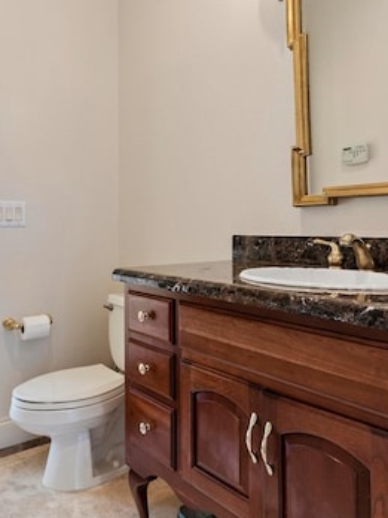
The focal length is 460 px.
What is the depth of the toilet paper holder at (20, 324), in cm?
215.4
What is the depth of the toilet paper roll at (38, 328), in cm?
216.8
